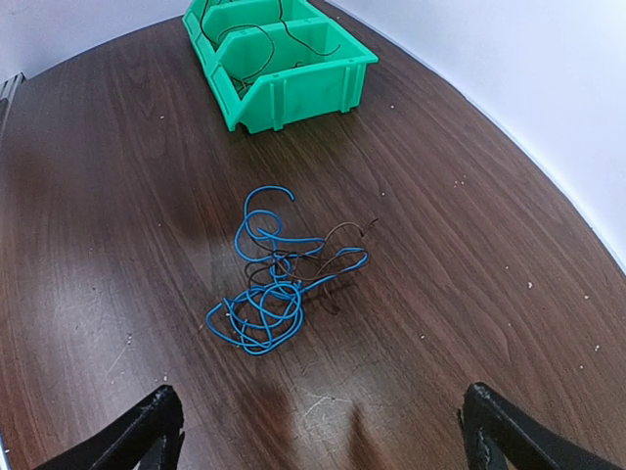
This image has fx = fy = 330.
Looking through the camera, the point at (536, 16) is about 304 millimetres away.
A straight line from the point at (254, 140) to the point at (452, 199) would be 229 millimetres long.
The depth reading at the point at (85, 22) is 488 millimetres.
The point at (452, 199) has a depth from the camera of 338 millimetres.
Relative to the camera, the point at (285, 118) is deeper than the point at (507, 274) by 75 millimetres.
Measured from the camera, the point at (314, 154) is 358 millimetres away.
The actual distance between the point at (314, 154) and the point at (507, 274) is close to 240 millimetres.
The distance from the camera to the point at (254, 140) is 364 millimetres.
